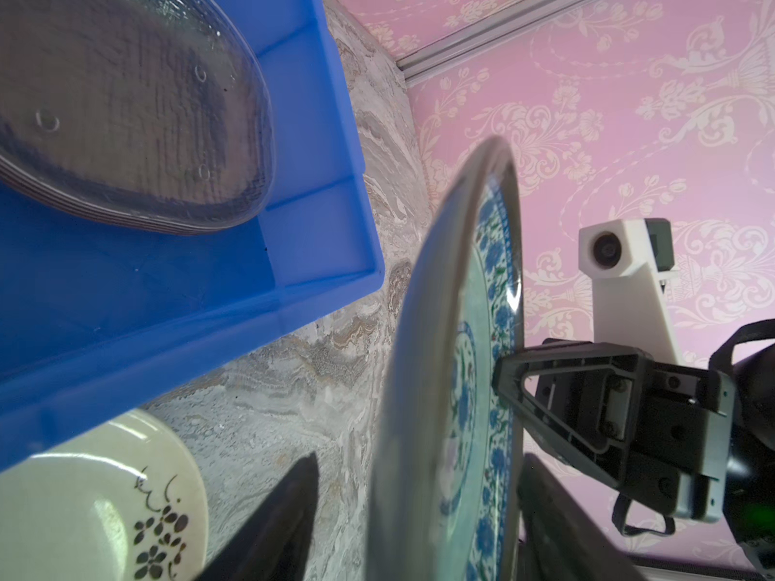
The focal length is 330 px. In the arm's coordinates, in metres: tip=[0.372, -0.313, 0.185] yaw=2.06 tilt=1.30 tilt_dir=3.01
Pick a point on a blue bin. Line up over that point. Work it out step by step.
Blue bin: pixel (100, 313)
Where the gripper would land: (112, 461)
Error right in the picture ≈ -0.027 m
Error up in the picture ≈ 0.063 m
Picture right, in the arm's axes = (cos(yaw), sin(yaw)) = (cos(2.06), sin(2.06)) = (-0.470, 0.883)
Picture up, in the arm's axes = (-sin(yaw), cos(yaw)) = (-0.883, -0.470)
Move = error right · picture right + error up · picture up = -0.027 · (-0.470, 0.883) + 0.063 · (-0.883, -0.470) = (-0.043, -0.053) m
New position = tip + move = (0.372, -0.313) + (-0.043, -0.053) = (0.329, -0.366) m
Distance to move = √((-0.043)² + (-0.053)²) = 0.068 m
Already lined up (within 0.02 m)? 0.068 ≥ 0.02, so no
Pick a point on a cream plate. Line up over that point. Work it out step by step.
Cream plate: pixel (98, 511)
Where the gripper would land: (112, 461)
Error right in the picture ≈ 0.002 m
Error up in the picture ≈ -0.020 m
Picture right, in the arm's axes = (cos(yaw), sin(yaw)) = (cos(2.06), sin(2.06)) = (-0.470, 0.883)
Picture up, in the arm's axes = (-sin(yaw), cos(yaw)) = (-0.883, -0.470)
Move = error right · picture right + error up · picture up = 0.002 · (-0.470, 0.883) + (-0.020) · (-0.883, -0.470) = (0.017, 0.011) m
New position = tip + move = (0.372, -0.313) + (0.017, 0.011) = (0.389, -0.302) m
Distance to move = √(0.017² + 0.011²) = 0.02025 m
Already lined up (within 0.02 m)? 0.02025 ≥ 0.02, so no
